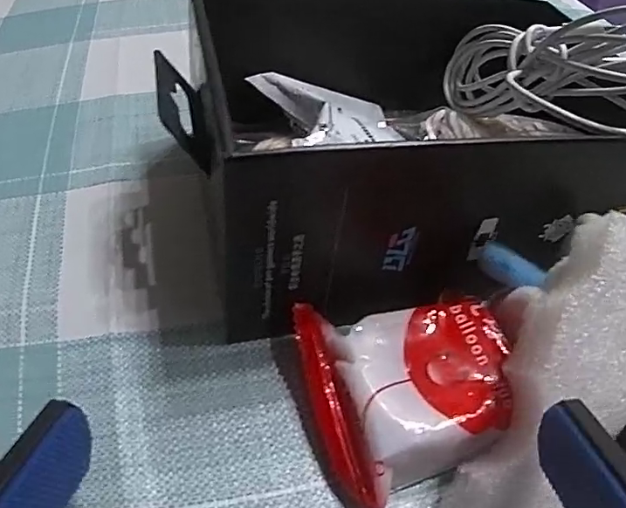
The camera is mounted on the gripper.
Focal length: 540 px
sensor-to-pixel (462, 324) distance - 0.156 meters
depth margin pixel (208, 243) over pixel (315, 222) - 0.060 meters
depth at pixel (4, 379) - 0.150 meters
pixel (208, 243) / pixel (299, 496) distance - 0.100 meters
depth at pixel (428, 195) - 0.143 meters
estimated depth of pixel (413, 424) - 0.133 meters
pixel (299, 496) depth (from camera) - 0.139 meters
